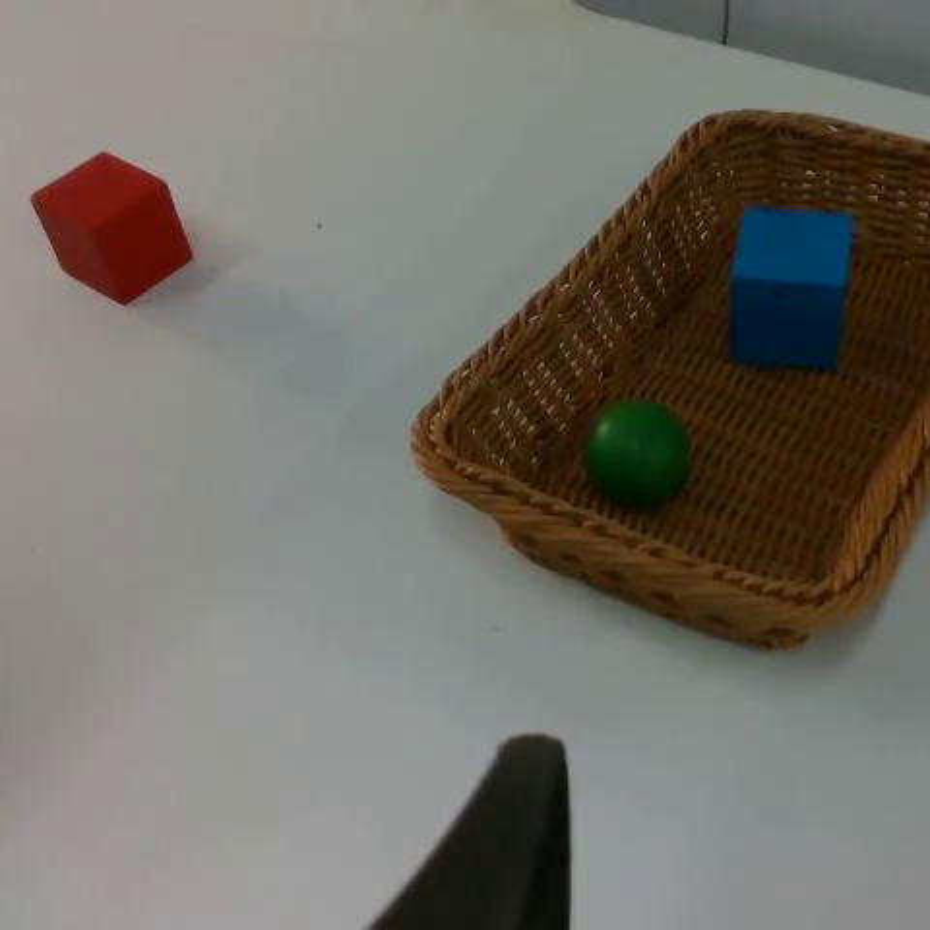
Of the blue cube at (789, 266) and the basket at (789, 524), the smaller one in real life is the blue cube.
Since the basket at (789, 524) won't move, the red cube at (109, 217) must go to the right in the image to meet it.
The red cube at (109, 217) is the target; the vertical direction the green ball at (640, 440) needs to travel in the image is up.
